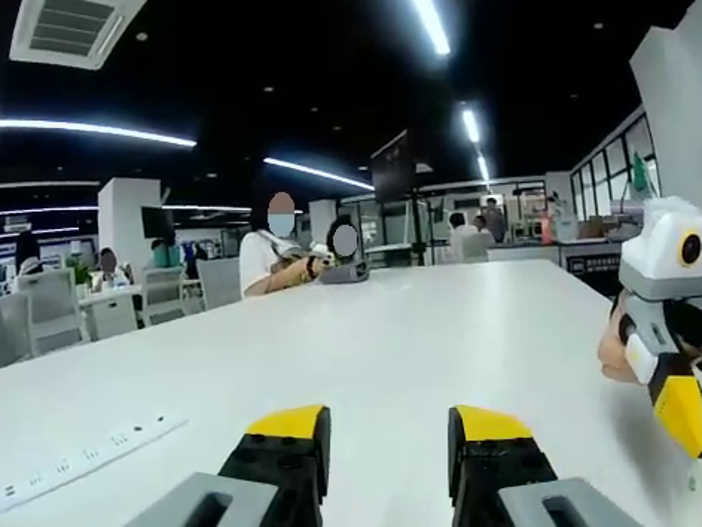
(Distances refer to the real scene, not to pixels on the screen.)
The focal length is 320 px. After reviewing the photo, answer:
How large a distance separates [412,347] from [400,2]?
2623 mm

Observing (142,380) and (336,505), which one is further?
(142,380)

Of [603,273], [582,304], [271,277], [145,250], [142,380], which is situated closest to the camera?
[142,380]

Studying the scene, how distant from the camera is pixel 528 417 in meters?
0.232

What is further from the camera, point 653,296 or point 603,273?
point 603,273

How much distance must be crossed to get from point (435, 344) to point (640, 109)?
5047 millimetres

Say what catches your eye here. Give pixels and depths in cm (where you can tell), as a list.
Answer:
- bare table (415, 340): 52.3 cm
- white power strip (81, 456)

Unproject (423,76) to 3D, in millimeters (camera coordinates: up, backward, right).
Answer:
(2148, -3094, 753)

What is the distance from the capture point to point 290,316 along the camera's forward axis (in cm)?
81.8

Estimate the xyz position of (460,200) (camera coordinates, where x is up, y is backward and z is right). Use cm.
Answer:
(115.2, -537.0, 194.8)

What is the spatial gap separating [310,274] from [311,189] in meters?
4.787

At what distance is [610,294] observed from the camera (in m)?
2.234

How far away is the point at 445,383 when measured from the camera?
344mm

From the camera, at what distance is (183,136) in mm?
3812

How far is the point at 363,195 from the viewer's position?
591.6 centimetres

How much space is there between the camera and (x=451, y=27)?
2.155m

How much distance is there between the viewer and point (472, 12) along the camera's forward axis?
6.185 ft

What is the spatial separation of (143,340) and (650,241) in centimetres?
92.1
